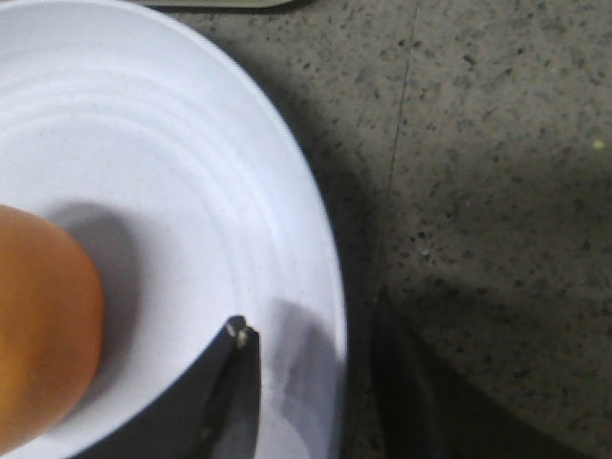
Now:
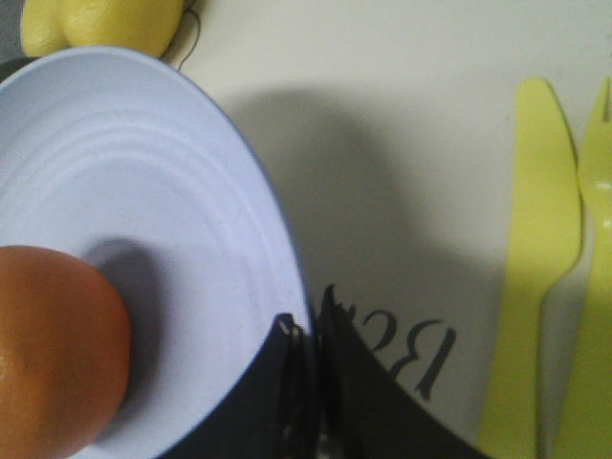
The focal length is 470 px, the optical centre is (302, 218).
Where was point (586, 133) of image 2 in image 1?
out of view
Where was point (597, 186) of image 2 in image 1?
out of view
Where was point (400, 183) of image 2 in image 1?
out of view
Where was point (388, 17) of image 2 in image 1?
out of view
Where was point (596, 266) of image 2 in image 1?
out of view
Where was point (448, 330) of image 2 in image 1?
out of view
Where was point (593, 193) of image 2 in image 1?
out of view
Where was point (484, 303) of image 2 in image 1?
out of view
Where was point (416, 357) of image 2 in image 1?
out of view
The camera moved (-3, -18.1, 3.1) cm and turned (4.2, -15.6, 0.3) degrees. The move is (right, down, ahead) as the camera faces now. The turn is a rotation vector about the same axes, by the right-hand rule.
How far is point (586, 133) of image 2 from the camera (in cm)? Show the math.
In image 1: out of view, so can't triangulate
Depth: about 16.1 cm
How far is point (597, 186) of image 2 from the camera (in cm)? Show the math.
In image 1: out of view, so can't triangulate
Depth: about 15.4 cm
